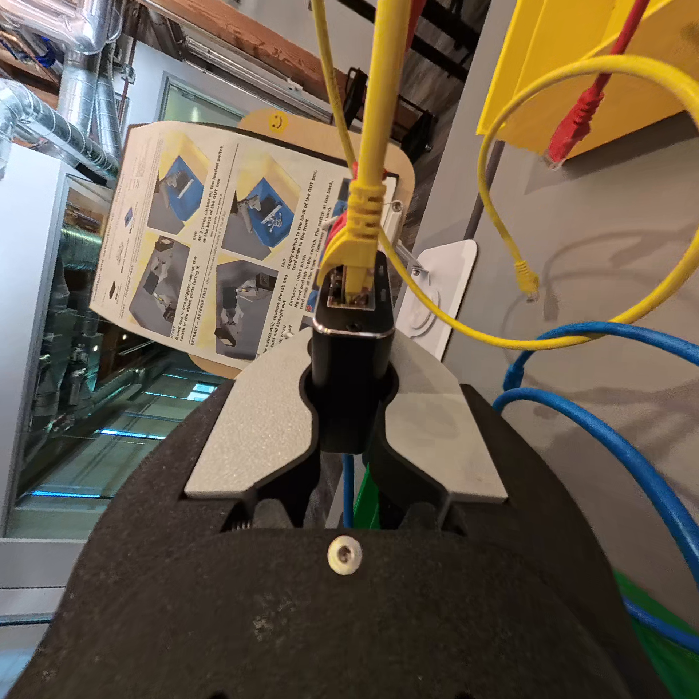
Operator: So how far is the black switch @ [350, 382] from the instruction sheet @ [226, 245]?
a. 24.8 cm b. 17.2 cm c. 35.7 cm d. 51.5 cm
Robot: c. 35.7 cm
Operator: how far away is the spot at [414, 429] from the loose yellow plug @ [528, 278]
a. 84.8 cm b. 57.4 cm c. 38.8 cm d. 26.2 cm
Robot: d. 26.2 cm
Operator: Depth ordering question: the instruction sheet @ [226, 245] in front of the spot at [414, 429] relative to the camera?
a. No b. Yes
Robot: a. No
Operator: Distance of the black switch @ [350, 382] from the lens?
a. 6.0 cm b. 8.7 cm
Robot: b. 8.7 cm
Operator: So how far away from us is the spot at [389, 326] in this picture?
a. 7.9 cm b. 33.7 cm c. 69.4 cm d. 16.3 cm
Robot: a. 7.9 cm
